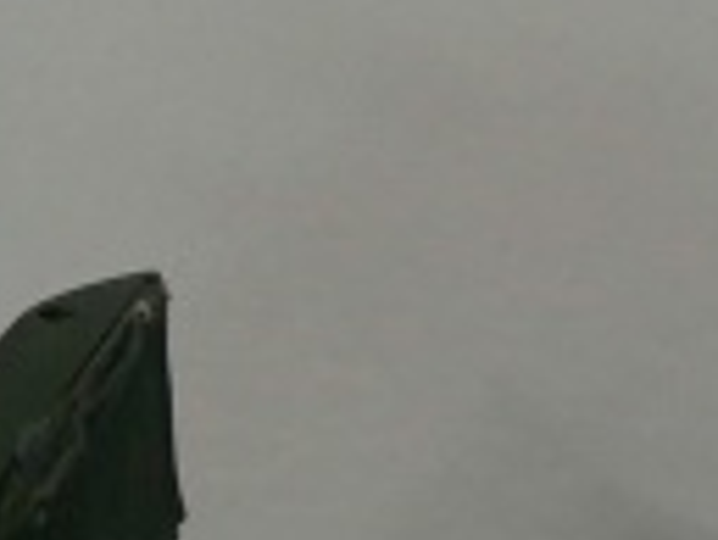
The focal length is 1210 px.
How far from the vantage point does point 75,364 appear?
3.22 inches

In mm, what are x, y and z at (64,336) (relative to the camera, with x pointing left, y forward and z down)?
(20, 86, 5)

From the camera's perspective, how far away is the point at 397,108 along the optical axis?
163mm

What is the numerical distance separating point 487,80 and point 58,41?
6.1 cm

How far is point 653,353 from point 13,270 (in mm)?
79

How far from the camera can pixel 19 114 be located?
167mm

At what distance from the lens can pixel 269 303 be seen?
0.485ft

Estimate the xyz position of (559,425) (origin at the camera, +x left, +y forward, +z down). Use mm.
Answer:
(-23, 136, 18)

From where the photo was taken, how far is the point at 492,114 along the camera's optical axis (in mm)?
161

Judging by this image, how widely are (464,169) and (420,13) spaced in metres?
0.03

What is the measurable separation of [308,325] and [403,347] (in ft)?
0.04

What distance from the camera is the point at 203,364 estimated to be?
5.66 inches

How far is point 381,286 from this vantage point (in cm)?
14.8

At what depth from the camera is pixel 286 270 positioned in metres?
0.15

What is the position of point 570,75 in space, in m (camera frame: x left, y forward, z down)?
(-0.029, 0.164, -0.027)

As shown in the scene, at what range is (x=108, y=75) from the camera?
6.67 inches
